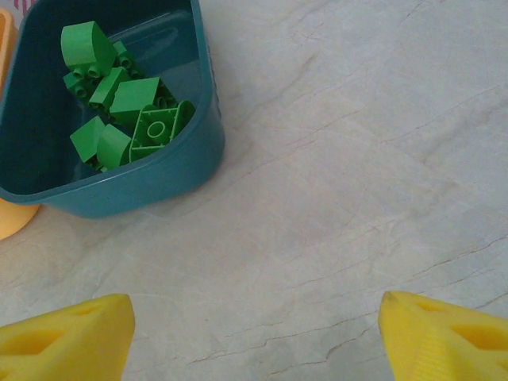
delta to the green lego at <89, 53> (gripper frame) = Left 13.4cm, then up 6.2cm, then forward 20.7cm.
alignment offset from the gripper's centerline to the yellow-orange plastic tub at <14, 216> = Left 19.0cm, then down 5.4cm.
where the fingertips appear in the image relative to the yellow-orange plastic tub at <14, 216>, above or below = Below.
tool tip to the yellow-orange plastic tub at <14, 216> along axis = 14.3cm.
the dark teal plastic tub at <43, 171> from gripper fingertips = 22.7cm.
